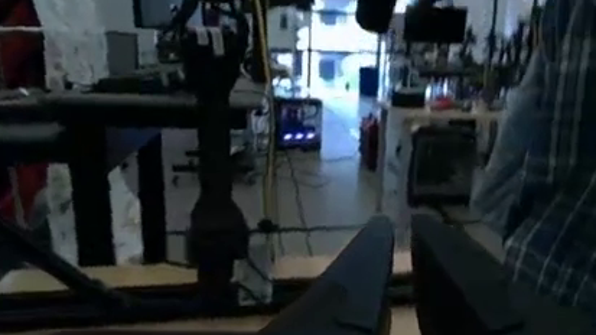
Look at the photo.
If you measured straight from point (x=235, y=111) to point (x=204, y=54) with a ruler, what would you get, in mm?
Around 337 mm

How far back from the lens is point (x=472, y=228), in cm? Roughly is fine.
Around 282 cm

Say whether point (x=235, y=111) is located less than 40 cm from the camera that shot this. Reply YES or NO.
NO

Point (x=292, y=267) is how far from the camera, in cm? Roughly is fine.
Around 84 cm

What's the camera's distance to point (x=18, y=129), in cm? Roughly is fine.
Around 108 cm

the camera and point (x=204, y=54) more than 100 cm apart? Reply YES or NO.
NO

